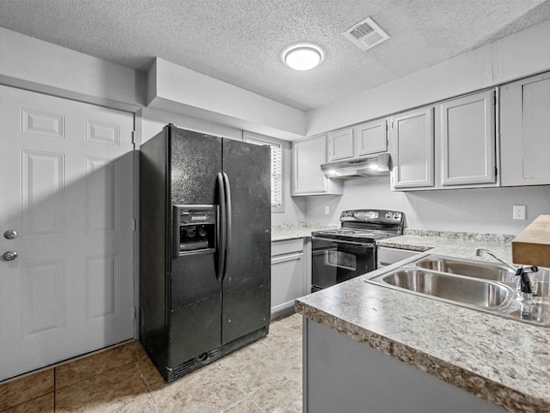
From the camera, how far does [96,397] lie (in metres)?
1.77

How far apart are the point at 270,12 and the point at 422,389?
2.11 m

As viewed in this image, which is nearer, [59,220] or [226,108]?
[59,220]

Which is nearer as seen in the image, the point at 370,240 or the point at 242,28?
the point at 242,28

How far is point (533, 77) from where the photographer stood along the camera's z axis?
194cm

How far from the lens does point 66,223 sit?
221 centimetres

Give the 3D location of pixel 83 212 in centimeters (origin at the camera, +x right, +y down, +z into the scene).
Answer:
(-159, 5, 229)

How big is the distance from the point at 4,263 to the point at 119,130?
1.31m

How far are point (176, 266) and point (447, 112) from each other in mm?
2603

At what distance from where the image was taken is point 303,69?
7.72ft

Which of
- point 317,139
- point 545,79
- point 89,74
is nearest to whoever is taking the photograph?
point 545,79

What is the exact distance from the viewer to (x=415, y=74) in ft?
8.40

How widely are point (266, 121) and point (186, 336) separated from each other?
2342 millimetres

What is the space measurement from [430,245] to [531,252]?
207 cm

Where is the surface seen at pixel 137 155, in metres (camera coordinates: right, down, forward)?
(-1.29, -0.47, 2.55)

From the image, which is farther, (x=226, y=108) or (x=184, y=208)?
(x=226, y=108)

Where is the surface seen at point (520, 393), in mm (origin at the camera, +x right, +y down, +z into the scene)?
(435, 330, 464)

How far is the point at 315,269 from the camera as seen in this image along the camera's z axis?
122 inches

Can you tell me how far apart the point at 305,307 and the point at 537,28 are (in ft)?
8.58

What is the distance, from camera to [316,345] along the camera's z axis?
90 centimetres

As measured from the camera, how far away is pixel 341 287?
1.07m

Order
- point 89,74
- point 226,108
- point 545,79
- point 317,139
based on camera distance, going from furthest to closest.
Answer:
point 317,139
point 226,108
point 89,74
point 545,79

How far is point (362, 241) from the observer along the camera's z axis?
2.63m
